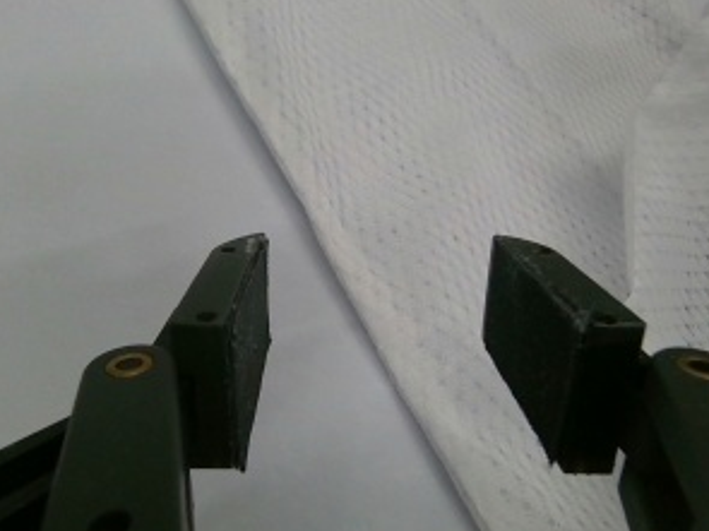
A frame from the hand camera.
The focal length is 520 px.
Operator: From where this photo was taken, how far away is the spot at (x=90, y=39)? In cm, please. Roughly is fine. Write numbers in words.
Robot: seventeen centimetres
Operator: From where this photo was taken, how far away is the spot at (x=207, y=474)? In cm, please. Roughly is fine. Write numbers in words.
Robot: thirteen centimetres
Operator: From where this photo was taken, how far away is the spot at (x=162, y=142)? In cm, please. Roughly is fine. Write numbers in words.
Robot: sixteen centimetres
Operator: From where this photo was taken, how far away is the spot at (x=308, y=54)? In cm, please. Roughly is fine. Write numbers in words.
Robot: twenty centimetres
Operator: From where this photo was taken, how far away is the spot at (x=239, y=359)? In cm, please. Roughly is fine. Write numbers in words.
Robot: eight centimetres
